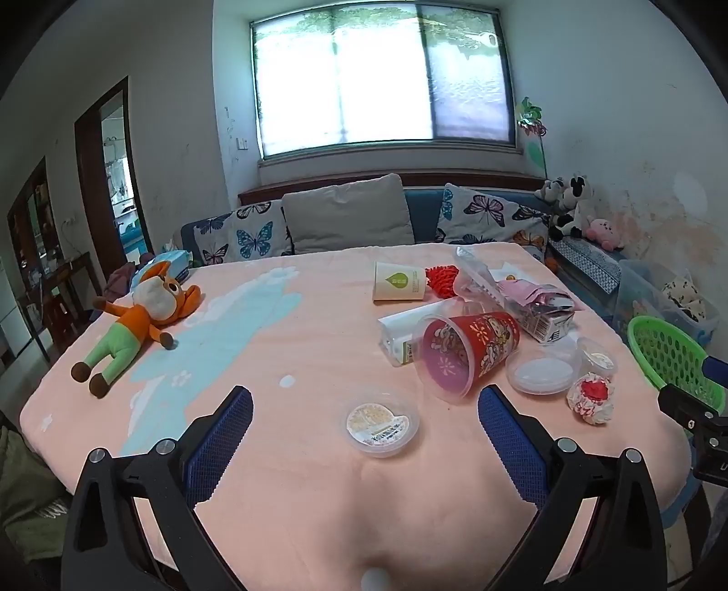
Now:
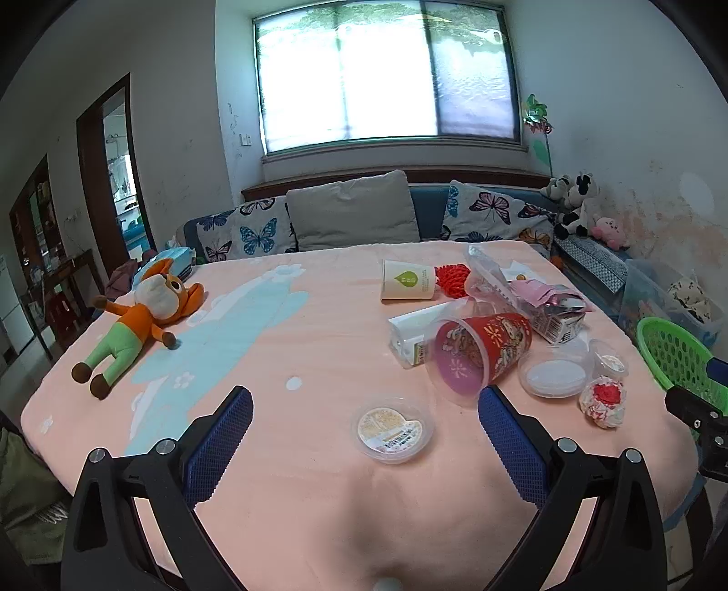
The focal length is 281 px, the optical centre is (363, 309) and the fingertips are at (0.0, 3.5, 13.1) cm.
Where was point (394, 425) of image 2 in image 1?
[383, 419]
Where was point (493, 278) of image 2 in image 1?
[481, 278]
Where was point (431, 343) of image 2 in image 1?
[419, 341]
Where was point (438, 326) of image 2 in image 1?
[426, 324]
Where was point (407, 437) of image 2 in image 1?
[394, 431]
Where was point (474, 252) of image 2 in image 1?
[462, 253]
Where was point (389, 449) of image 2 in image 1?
[377, 443]
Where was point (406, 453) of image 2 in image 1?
[393, 446]
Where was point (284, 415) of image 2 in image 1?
[278, 411]
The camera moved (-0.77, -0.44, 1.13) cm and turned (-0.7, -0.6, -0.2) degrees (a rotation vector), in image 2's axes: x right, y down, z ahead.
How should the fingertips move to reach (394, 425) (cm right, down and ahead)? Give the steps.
In image 1: (383, 419)
Lens distortion: small
Without the rotation = (383, 419) rotated by (0.7, 0.6, 0.2) degrees = (385, 415)
Shift in y = 415 - 425 = -10 px
Pixels from centre = 415 - 309 = 106 px
Depth = (focal length * move down - pixels from centre * move ahead) / shift = (281 * (-0.44) - 106 * 1.13) / (-10) = (-123.64 - 119.78) / (-10) = -243.42 / (-10) = 24.3 cm
Right of the camera ≈ 2.9 cm
Down from the camera ≈ 10.7 cm
Offset = (right, down, depth) - fingertips = (2.9, 10.7, 24.3) - (0.0, 3.5, 13.1) = (2.9, 7.2, 11.2) cm
If I closed now, would that point be between the fingertips? no
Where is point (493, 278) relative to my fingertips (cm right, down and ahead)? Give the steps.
In image 1: (481, 278)
Lens distortion: small
Without the rotation = (481, 278) rotated by (0.7, 0.6, 0.2) degrees = (485, 275)
Shift in x = 485 - 493 = -8 px, too small to triangulate
Depth ≈ 30.7 cm
Right of the camera ≈ 15.6 cm
Down from the camera ≈ -3.7 cm
Offset = (right, down, depth) - fingertips = (15.6, -3.7, 30.7) - (0.0, 3.5, 13.1) = (15.6, -7.2, 17.6) cm
If I closed now, would that point be between the fingertips? no
